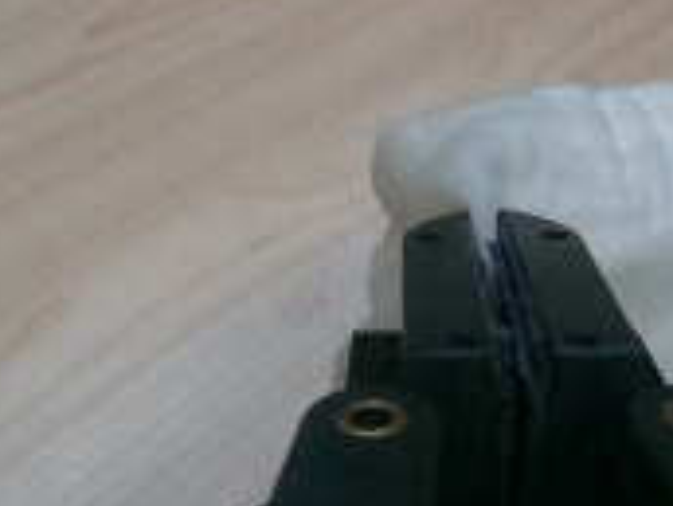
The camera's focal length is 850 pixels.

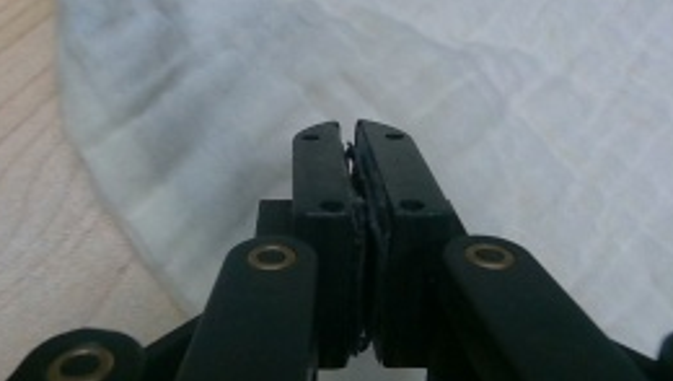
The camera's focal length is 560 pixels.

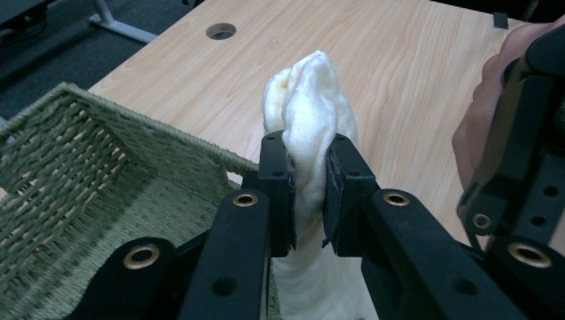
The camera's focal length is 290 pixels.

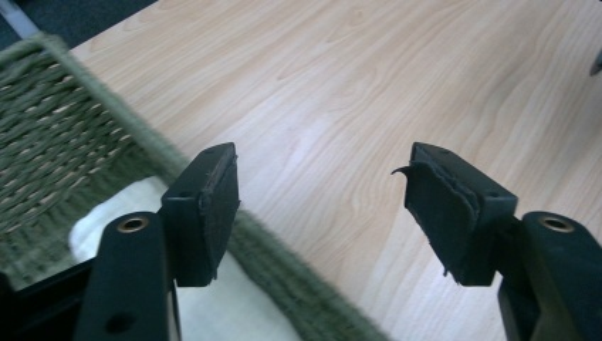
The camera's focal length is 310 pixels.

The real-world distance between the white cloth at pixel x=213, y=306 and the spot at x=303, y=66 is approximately 0.238 meters.
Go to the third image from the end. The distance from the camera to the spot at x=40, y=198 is 0.111 meters.
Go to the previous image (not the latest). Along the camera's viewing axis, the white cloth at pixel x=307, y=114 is 0.104 meters out.
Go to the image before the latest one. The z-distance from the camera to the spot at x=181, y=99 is 0.389 meters.
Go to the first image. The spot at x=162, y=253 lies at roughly 0.188 meters from the camera.
